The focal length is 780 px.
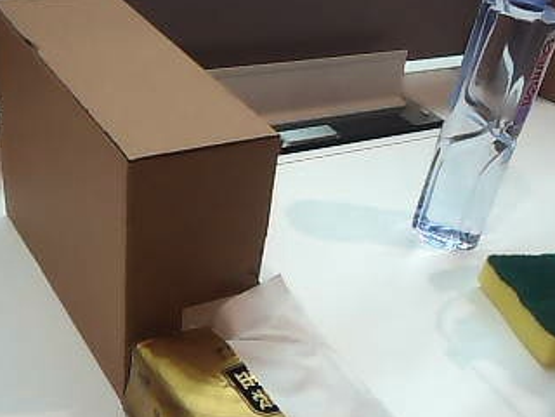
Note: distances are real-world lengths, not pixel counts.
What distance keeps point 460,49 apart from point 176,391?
2.486ft

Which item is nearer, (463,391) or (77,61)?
(77,61)

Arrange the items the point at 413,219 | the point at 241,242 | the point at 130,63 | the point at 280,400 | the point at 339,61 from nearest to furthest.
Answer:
the point at 280,400, the point at 241,242, the point at 130,63, the point at 413,219, the point at 339,61

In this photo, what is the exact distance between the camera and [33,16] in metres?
0.529

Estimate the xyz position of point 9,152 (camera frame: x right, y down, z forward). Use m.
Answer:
(-0.197, -0.041, 0.581)

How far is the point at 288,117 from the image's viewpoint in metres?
0.885

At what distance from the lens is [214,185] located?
16.58 inches

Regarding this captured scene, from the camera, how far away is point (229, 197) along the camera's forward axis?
431mm

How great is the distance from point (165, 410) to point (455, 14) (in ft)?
2.423

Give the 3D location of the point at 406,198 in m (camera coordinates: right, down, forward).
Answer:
(0.124, -0.009, 0.764)

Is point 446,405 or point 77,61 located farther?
point 446,405

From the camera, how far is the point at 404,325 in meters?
0.590

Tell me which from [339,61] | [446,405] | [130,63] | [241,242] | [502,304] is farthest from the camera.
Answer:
[339,61]

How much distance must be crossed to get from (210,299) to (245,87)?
0.432 meters

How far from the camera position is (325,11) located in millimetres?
889

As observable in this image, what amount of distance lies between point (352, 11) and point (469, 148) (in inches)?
12.51

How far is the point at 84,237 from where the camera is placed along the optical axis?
1.549 feet

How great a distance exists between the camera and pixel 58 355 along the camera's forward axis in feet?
1.652

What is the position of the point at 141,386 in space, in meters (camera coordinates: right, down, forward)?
(-0.077, 0.101, 0.439)

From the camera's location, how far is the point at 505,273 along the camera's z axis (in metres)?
0.623

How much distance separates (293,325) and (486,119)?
0.266 meters

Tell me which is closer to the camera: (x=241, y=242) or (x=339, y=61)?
(x=241, y=242)

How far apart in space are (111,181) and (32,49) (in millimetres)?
127
